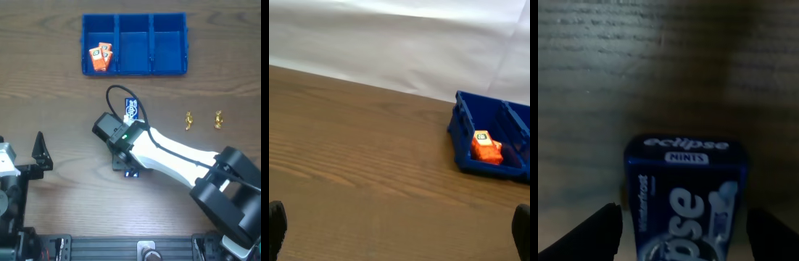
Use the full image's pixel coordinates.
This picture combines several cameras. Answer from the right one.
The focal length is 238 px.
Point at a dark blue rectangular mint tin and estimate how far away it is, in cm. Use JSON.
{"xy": [685, 190], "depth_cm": 7.5}
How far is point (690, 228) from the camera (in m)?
0.080
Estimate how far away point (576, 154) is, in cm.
9.6
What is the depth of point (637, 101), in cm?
8.9
